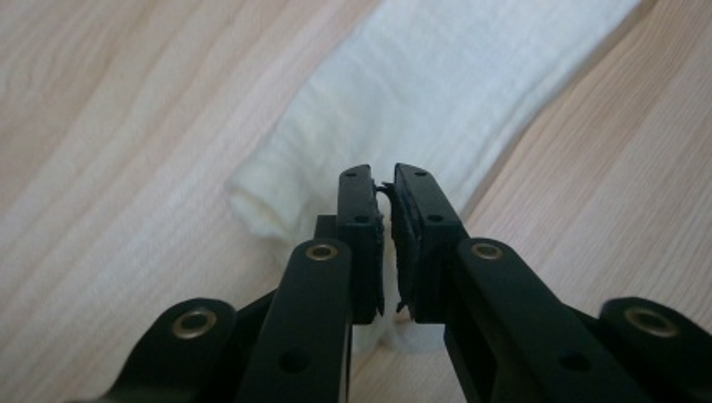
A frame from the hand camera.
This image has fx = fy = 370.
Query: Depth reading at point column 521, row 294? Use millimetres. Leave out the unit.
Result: 62
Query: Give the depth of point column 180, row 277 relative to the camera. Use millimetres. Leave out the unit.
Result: 123
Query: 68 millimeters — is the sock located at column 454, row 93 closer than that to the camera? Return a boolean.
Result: False
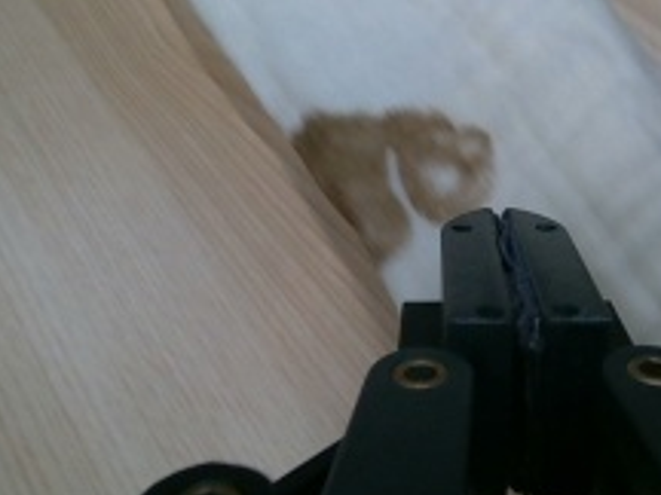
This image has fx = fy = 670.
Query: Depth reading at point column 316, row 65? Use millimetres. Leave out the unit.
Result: 158
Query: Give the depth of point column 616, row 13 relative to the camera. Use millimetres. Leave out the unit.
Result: 145
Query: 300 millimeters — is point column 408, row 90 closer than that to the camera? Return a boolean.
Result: True
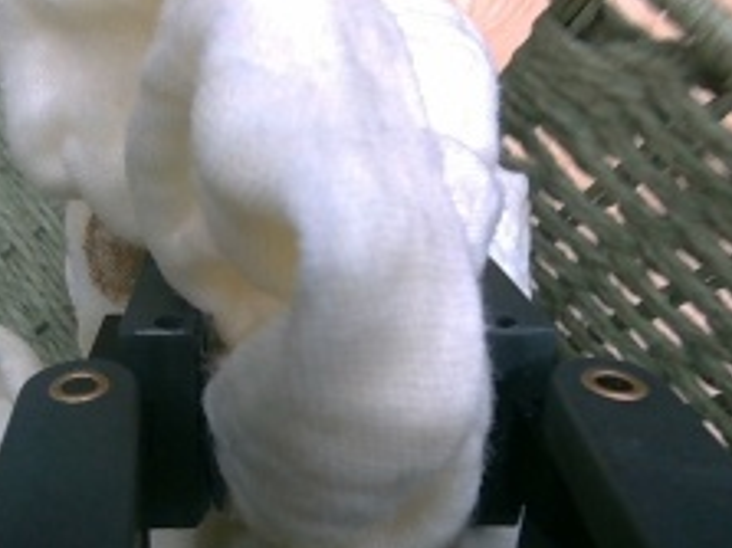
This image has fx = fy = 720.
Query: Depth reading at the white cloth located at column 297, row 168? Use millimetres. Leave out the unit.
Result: 67
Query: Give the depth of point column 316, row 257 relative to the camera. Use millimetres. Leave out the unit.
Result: 66
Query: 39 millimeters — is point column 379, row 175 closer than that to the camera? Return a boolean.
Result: False
